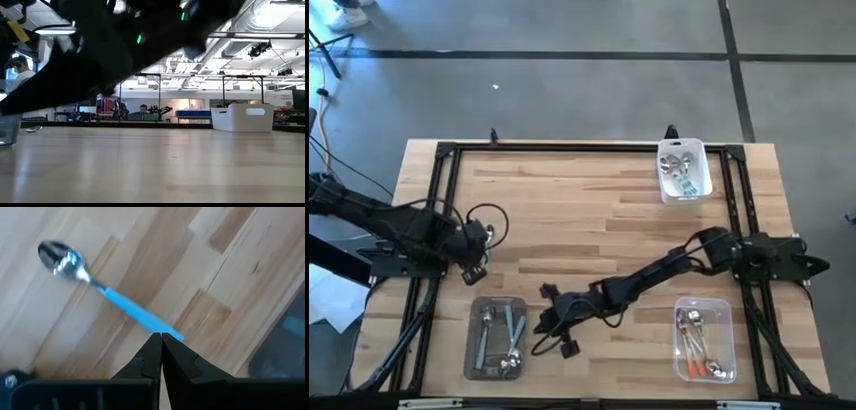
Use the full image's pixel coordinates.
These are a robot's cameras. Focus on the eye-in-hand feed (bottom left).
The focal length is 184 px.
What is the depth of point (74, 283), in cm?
17.4
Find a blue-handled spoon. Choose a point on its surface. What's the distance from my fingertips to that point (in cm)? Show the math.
Where the fingertips would meet: at (162, 341), depth ≈ 11.0 cm
Blue-handled spoon: at (104, 291), depth ≈ 17.3 cm
Forward = object depth - fingertip depth = 17.3 - 11.0 = 6.3 cm
Right of the fingertips ≈ -4.8 cm
Down from the fingertips ≈ -3.6 cm
Distance = √(forward² + right² + down²) = √(6.3² + (-4.8)² + (-3.6)²) = 8.7 cm
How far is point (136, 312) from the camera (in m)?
0.175
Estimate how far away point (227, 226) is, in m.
0.178
